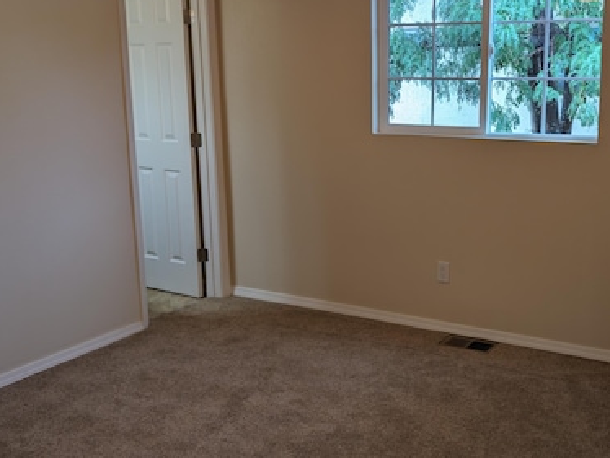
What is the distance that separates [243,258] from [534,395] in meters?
2.18

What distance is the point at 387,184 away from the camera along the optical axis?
3.87 m

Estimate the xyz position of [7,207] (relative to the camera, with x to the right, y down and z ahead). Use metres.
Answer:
(-1.35, -0.10, 3.37)

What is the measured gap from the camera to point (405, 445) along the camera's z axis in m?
2.66

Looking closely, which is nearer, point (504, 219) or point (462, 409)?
point (462, 409)

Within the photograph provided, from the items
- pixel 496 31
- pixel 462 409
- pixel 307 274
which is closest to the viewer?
pixel 462 409

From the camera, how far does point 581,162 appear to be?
3.21 meters

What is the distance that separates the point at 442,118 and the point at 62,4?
6.48 feet

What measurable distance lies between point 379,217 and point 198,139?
1.28 metres

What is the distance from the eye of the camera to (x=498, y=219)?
11.6 feet

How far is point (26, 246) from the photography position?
11.4 feet

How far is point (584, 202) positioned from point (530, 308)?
2.10ft

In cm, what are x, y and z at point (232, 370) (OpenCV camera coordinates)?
(-34, 69, 345)

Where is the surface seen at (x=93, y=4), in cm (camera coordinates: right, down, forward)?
(-105, -114, 361)

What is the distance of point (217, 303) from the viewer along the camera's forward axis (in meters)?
4.49

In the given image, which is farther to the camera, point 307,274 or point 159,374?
point 307,274

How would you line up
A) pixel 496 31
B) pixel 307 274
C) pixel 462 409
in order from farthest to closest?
pixel 307 274
pixel 496 31
pixel 462 409

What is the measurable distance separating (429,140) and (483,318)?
3.32ft

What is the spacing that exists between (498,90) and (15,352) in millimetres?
2698

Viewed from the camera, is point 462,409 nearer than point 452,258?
Yes

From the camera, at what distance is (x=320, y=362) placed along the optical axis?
3493 millimetres

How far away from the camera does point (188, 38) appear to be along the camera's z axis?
4.30 meters

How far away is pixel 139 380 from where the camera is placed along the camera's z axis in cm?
341
